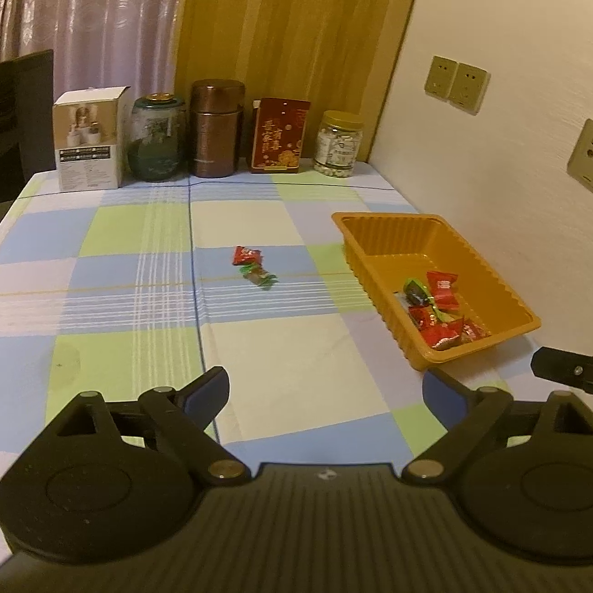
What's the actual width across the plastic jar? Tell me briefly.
My estimate is 10 cm.
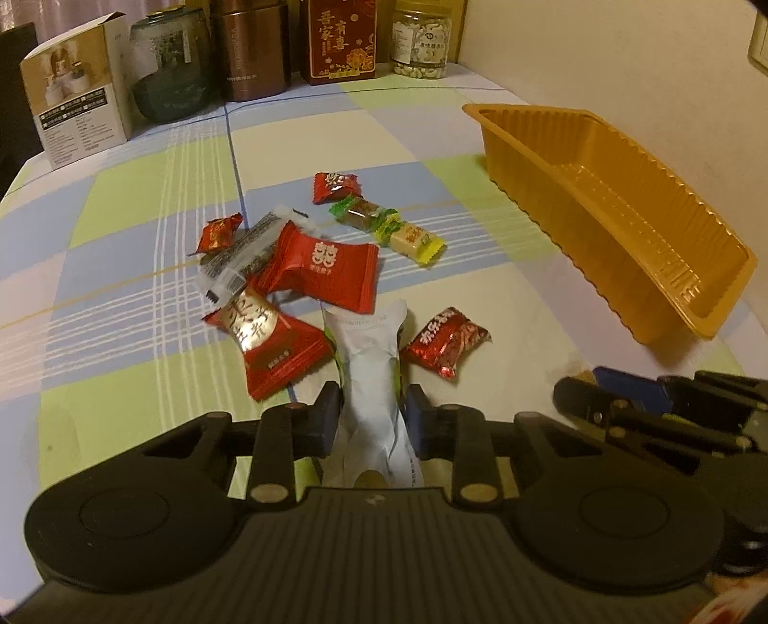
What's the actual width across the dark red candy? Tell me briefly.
My estimate is 3 cm.
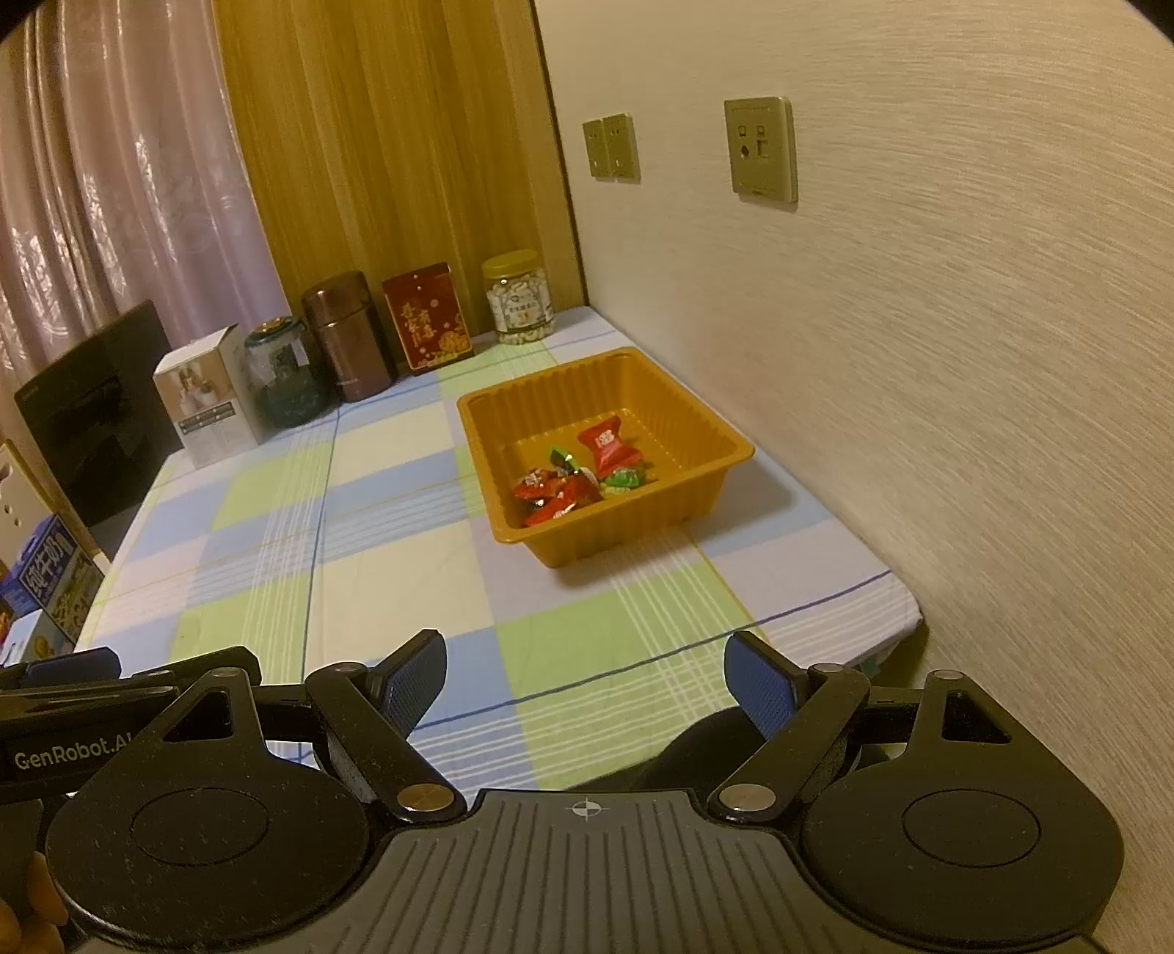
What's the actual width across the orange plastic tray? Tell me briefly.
My estimate is 21 cm.
